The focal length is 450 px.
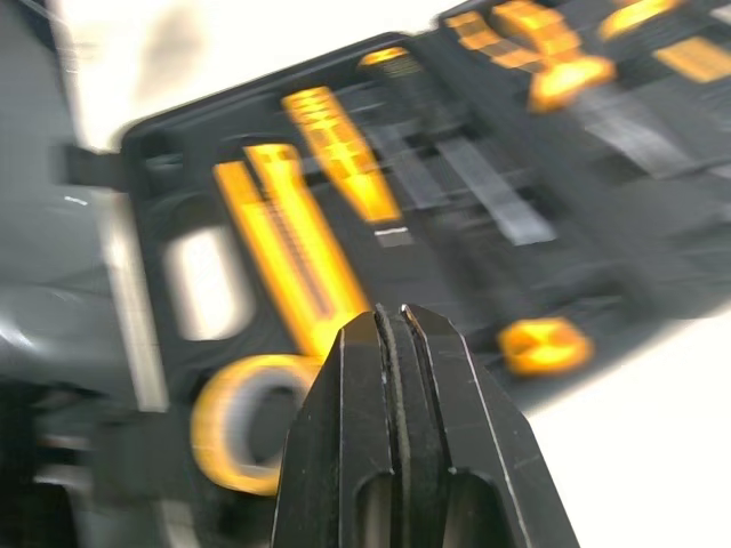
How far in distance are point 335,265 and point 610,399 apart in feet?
0.384

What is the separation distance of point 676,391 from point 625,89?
149 millimetres

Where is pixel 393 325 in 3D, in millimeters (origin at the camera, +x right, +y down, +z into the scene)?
(5, 9, 78)

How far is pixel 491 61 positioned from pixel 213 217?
17.2 cm

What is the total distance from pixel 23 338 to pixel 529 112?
0.385m

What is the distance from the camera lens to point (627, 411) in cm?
15.6

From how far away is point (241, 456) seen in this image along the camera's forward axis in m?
0.153

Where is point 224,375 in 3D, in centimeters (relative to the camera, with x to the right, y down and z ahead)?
(-5.4, 3.8, 17.1)

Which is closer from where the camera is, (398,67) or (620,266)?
(620,266)

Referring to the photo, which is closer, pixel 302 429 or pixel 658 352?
pixel 302 429

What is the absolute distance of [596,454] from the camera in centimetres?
15.0

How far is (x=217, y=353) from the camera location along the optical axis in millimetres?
173

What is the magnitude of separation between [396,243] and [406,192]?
0.030 meters

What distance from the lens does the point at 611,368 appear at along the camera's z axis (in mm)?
146

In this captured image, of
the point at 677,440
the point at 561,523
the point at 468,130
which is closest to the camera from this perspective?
the point at 561,523

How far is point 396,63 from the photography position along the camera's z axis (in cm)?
25.5

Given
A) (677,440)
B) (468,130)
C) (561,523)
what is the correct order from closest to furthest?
(561,523)
(677,440)
(468,130)

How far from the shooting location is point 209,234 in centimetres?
22.3

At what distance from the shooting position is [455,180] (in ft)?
0.691

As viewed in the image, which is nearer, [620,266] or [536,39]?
[620,266]

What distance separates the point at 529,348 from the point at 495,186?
0.081 m

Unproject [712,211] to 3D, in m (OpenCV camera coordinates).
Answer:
(0.142, -0.026, 0.181)

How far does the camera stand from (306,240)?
0.202m
